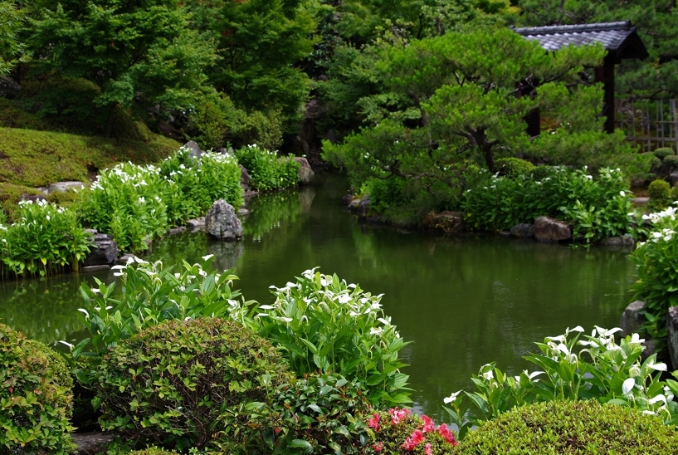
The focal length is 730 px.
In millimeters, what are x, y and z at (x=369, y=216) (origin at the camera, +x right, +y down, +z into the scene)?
(560, -203, 13250)

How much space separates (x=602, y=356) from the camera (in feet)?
12.1

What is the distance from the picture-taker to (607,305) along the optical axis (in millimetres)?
7176

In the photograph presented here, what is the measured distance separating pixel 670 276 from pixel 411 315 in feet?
8.00

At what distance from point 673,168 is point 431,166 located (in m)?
6.72

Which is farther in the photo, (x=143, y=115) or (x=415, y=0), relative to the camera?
(x=415, y=0)

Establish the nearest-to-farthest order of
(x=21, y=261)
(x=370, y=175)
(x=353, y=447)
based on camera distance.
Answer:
(x=353, y=447) → (x=21, y=261) → (x=370, y=175)

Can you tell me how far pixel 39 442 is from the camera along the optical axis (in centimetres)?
305

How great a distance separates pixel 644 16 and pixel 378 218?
1025 centimetres

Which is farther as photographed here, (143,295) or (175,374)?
(143,295)

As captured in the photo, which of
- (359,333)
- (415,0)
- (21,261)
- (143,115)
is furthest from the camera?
(415,0)

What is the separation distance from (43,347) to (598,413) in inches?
102

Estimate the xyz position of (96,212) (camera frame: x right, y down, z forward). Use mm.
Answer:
(-3287, -195, 10023)

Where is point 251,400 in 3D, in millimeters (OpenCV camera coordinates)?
(-411, 809, 3413)

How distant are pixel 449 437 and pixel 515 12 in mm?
21409

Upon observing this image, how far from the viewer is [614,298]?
7.42m

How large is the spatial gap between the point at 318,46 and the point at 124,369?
70.3 feet

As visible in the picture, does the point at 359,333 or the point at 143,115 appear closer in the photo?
the point at 359,333

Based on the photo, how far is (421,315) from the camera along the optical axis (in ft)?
23.3

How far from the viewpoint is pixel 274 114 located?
67.4ft

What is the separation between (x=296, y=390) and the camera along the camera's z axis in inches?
121

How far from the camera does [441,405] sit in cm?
494

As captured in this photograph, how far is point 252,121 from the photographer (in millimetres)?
19343
